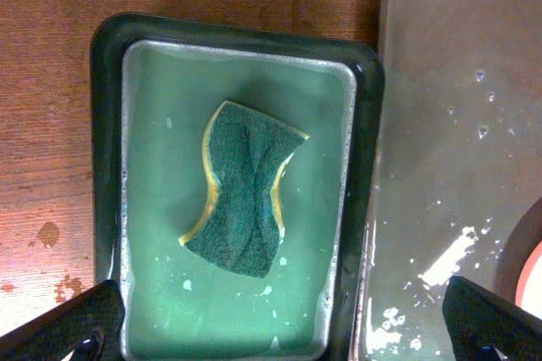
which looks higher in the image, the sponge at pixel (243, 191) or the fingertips the sponge at pixel (243, 191)
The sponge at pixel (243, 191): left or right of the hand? left
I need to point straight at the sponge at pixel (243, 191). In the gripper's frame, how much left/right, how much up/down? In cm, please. 3.1 cm to the left and 3.9 cm down
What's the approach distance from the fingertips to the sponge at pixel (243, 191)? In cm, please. about 13.9 cm
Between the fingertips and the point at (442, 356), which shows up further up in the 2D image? the fingertips
